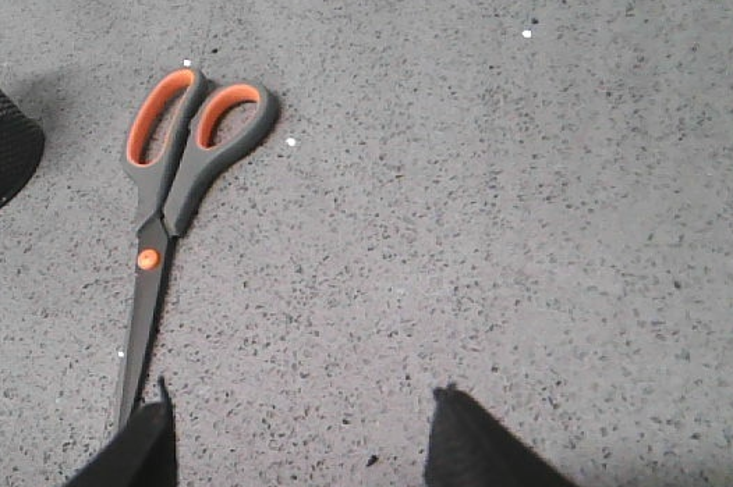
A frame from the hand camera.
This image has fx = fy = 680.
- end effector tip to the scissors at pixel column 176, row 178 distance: 234 millimetres
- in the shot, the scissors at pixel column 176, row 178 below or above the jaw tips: above
